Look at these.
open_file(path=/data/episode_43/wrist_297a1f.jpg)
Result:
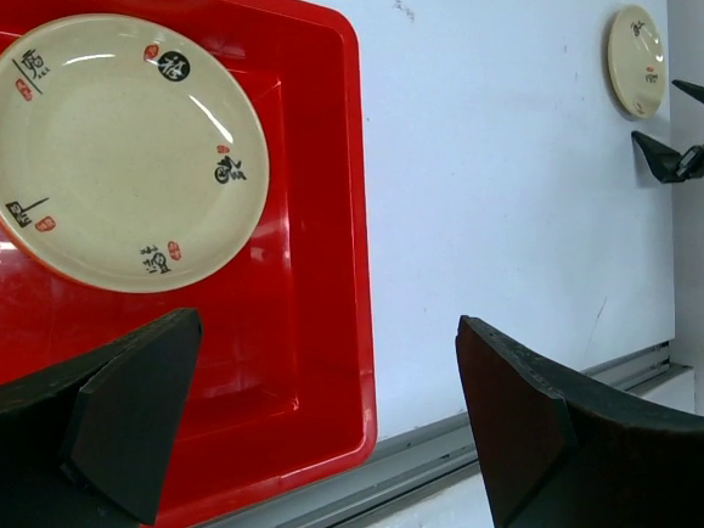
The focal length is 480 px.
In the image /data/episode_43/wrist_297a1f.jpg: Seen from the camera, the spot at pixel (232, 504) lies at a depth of 10.0 in.
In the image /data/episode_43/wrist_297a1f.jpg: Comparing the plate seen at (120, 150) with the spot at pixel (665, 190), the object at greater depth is the spot at pixel (665, 190).
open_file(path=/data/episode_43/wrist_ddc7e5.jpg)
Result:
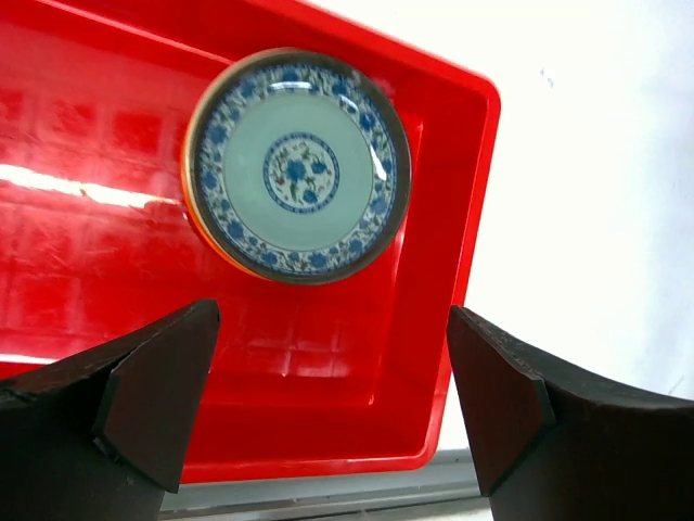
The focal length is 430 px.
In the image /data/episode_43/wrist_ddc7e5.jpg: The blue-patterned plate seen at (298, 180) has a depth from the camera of 11.3 in.
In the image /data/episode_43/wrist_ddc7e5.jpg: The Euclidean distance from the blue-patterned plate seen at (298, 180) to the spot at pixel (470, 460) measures 13.5 in.
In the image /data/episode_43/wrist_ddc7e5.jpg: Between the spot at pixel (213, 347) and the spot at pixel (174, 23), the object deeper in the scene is the spot at pixel (174, 23).
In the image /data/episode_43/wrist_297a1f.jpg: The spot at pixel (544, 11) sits 22.1 in from the camera.
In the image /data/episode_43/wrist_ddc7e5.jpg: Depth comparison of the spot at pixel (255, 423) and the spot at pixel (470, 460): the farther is the spot at pixel (470, 460).
